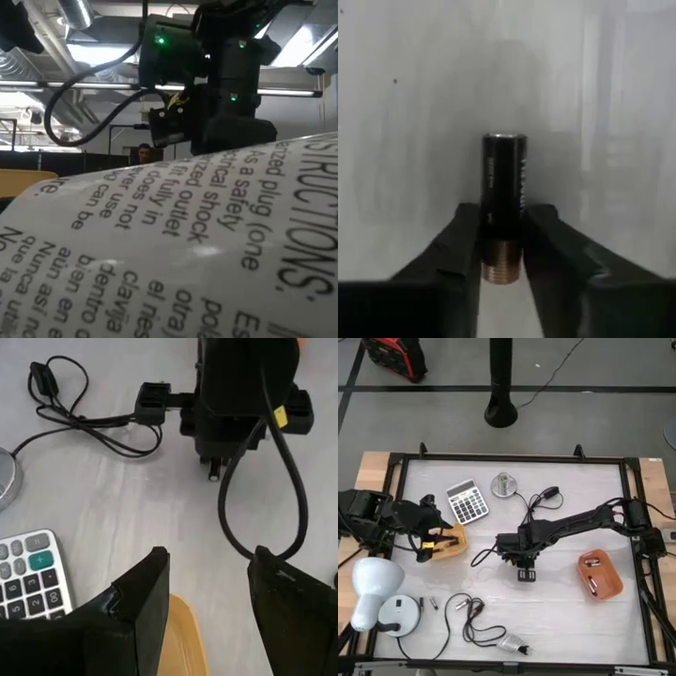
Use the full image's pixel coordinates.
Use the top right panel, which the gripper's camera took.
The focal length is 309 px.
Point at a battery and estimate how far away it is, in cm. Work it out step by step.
Position in the image: (504, 176)
Edges: (499, 284), (504, 135)
Size in the image = sqrt((504 - 499)**2 + (284 - 135)**2) = 149 px
Physical size ~ 4.8 cm
Depth = focal length * physical size / size in the image = 309 * 4.8 / 149 = 10.0 cm
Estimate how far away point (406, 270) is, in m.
0.06
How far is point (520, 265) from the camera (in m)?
0.11
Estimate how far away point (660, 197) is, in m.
0.11
